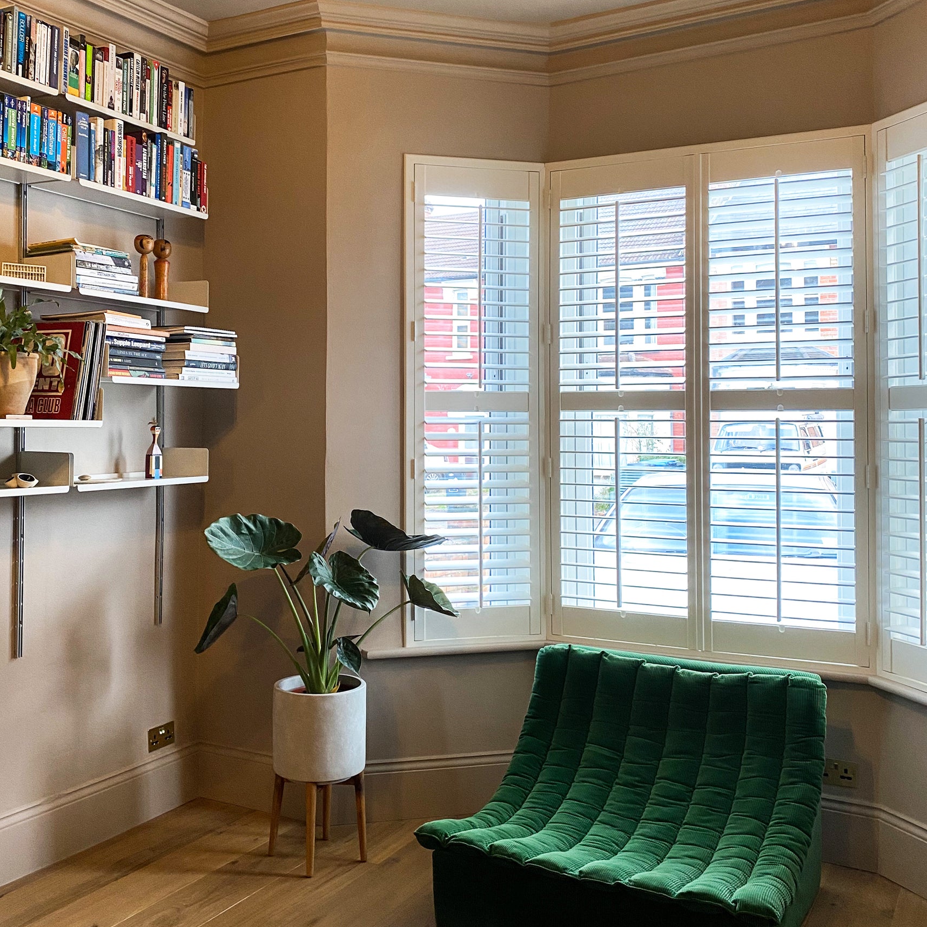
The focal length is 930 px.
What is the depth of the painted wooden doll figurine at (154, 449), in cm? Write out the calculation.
Edge pixels: (154, 420), (153, 479)
Physical size ≈ 20.1 cm
Apparent size = √((154 - 153)² + (479 - 420)²) = 59 px
Depth = focal length · physical size / apparent size = 930 · 20.1 / 59 = 316.8 cm
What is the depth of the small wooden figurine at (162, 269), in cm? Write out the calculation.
Edge pixels: (163, 239), (159, 299)
Physical size ≈ 20.6 cm
Apparent size = √((163 - 159)² + (299 - 239)²) = 60 px
Depth = focal length · physical size / apparent size = 930 · 20.6 / 60 = 319.3 cm
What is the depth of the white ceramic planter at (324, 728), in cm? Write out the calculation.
Edge pixels: (297, 675), (297, 780)
Physical size ≈ 33.0 cm
Apparent size = 780 - 675 = 105 px
Depth = focal length · physical size / apparent size = 930 · 33.0 / 105 = 292.3 cm
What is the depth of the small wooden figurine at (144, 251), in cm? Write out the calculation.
Edge pixels: (146, 234), (139, 294)
Physical size ≈ 20.8 cm
Apparent size = √((146 - 139)² + (294 - 234)²) = 60 px
Depth = focal length · physical size / apparent size = 930 · 20.8 / 60 = 322.4 cm
